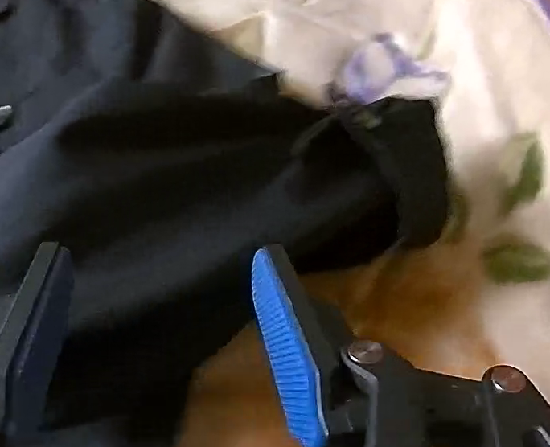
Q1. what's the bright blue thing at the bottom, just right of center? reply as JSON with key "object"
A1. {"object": "ribbed blue pad on a gripper finger"}

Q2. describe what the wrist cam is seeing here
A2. Dark fabric, possibly a garment, lies across a pale surface with a purple and green floral pattern. Gripper fingers reach in from the bottom of the frame, one with a ribbed blue pad. The image is fairly blurry.

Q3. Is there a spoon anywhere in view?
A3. No, there's no spoon in view.

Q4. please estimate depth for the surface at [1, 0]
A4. 11.5 inches

